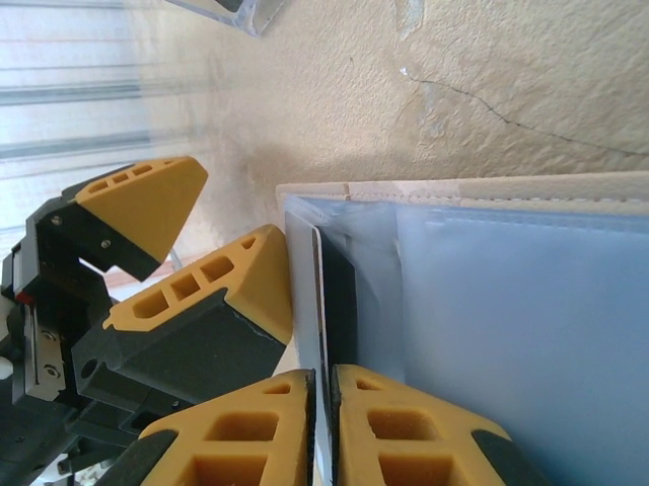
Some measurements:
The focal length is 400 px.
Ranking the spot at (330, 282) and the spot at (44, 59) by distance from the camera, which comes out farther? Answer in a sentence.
The spot at (44, 59) is more distant.
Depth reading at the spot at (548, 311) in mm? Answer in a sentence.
The depth is 62 mm.
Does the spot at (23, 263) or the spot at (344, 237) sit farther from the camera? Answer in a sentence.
I think the spot at (23, 263).
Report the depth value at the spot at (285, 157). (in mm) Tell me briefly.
Approximately 152 mm.
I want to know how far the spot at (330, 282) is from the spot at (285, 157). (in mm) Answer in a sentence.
My estimate is 61 mm.
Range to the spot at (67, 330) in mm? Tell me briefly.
159 mm from the camera.
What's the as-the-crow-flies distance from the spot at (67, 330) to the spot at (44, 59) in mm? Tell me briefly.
Best guess: 536 mm.
